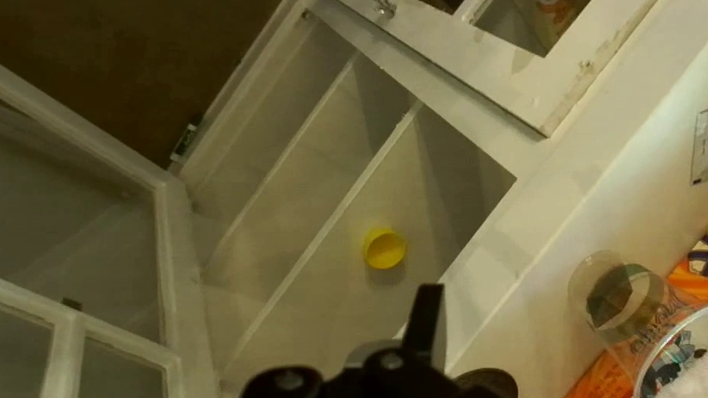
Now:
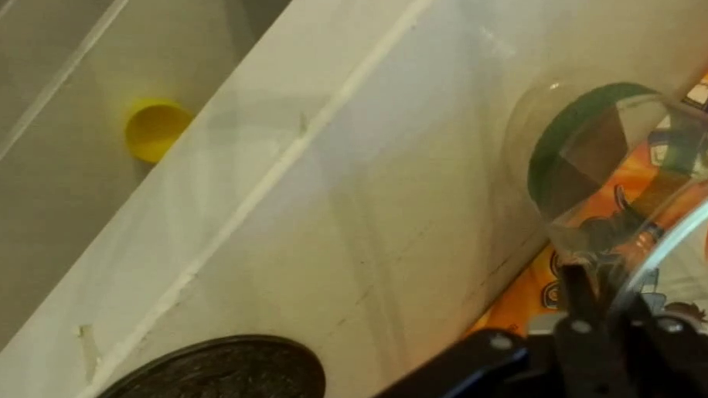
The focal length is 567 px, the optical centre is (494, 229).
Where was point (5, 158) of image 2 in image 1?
[299, 272]
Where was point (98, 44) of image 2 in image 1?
[353, 201]
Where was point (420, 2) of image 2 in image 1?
[564, 222]
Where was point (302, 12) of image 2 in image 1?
[507, 219]
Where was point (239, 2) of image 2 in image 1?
[429, 165]
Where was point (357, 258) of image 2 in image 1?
[535, 330]
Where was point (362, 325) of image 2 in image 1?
[536, 364]
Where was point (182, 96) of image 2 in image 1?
[396, 226]
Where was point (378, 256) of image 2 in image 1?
[544, 329]
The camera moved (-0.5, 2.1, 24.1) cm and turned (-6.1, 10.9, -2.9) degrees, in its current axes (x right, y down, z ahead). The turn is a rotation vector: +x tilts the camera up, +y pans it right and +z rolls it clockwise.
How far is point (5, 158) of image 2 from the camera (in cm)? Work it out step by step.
In image 1: (299, 272)
Lens distortion: small
Corrected for the turn = (299, 272) rotated by (6.1, -10.9, 2.9) degrees = (168, 199)
Shift in x = 168 − 5 = 163 px
Pixels from centre = 168 − 494 = -326 px
Depth = (focal length × move right − pixels from centre × move ahead) / shift = (567 × (-0.5) − (-326) × 24.1) / 163 = (-283.5 − (-7856.6)) / 163 = 7573.1 / 163 = 46.5 cm
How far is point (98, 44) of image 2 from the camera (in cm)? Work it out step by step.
In image 1: (353, 201)
Lens distortion: small
Corrected for the turn = (353, 201) rotated by (6.1, -10.9, 2.9) degrees = (232, 125)
Shift in x = 232 − 98 = 134 px
Pixels from centre = 232 − 494 = -262 px
Depth = (focal length × move right − pixels from centre × move ahead) / shift = (567 × (-0.5) − (-262) × 24.1) / 134 = (-283.5 − (-6314.2)) / 134 = 6030.7 / 134 = 45.0 cm
